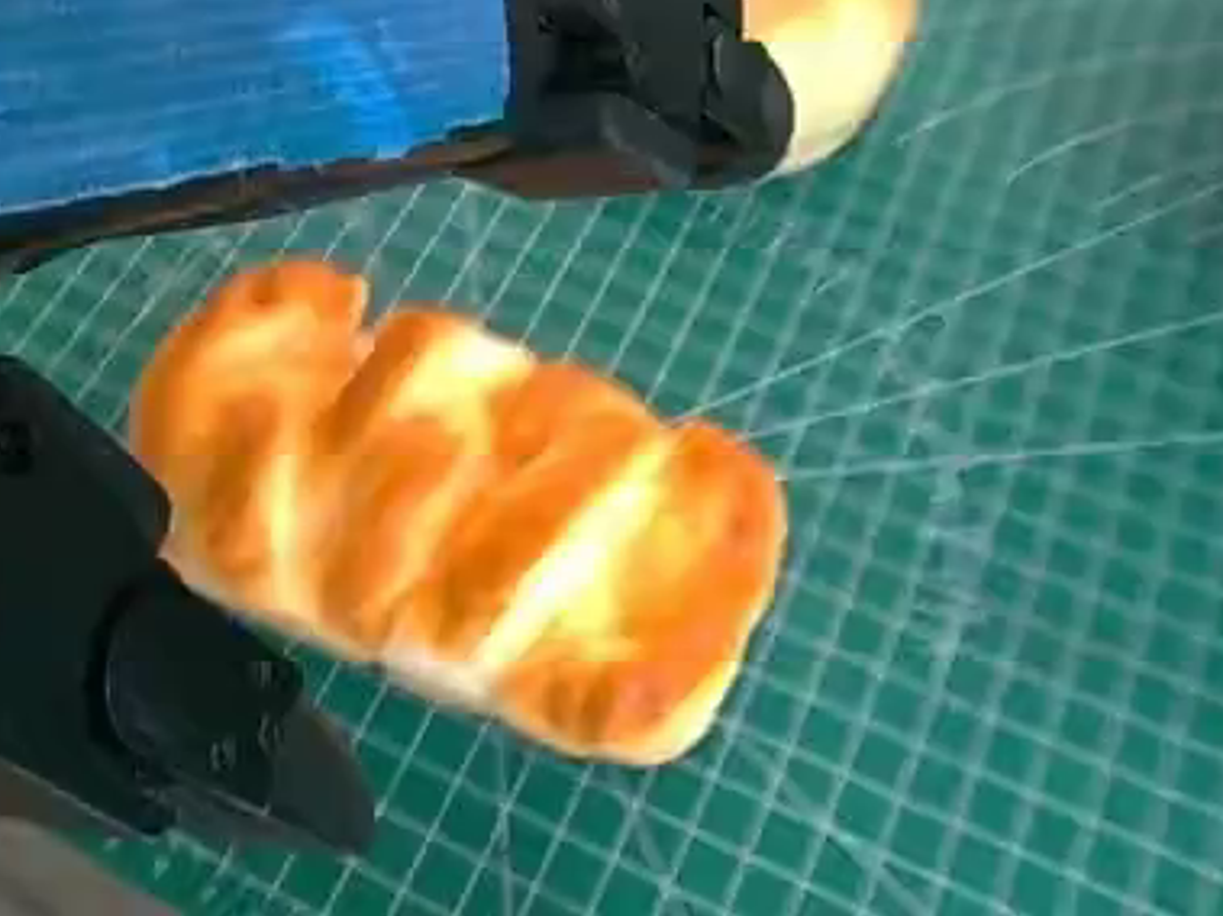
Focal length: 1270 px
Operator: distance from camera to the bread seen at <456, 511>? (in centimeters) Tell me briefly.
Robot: The bread seen at <456, 511> appears at a camera distance of 19.5 centimeters.
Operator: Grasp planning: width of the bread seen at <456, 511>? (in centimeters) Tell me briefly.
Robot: The real width of the bread seen at <456, 511> is roughly 5.5 centimeters.
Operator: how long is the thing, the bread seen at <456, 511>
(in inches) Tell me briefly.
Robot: In real life, the bread seen at <456, 511> is about 4.1 inches long.
